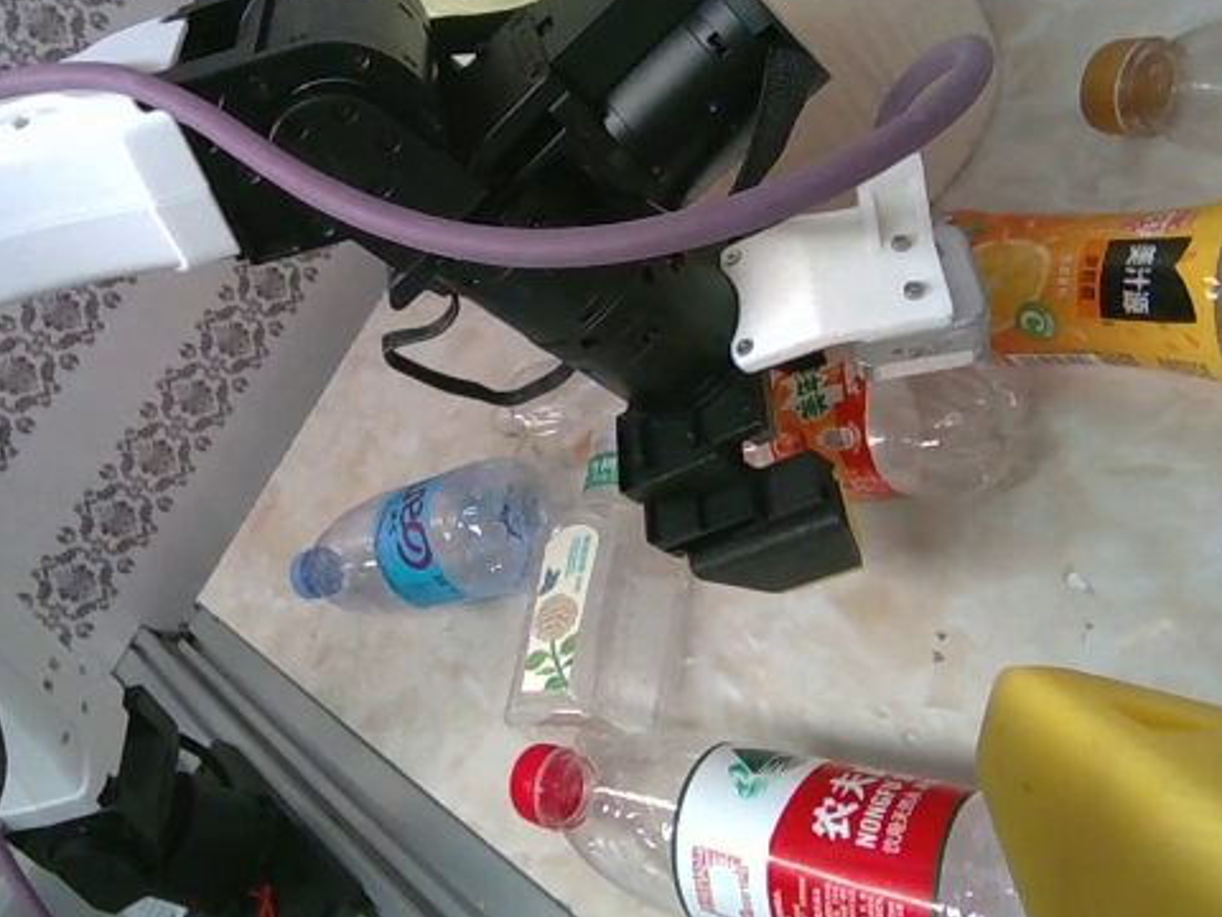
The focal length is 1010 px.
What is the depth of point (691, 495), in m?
0.34
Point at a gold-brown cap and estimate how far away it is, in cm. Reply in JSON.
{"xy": [1126, 92], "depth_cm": 41.0}
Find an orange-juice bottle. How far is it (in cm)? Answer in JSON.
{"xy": [1187, 291], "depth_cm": 32.3}
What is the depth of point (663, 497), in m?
0.35
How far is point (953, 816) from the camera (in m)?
0.28
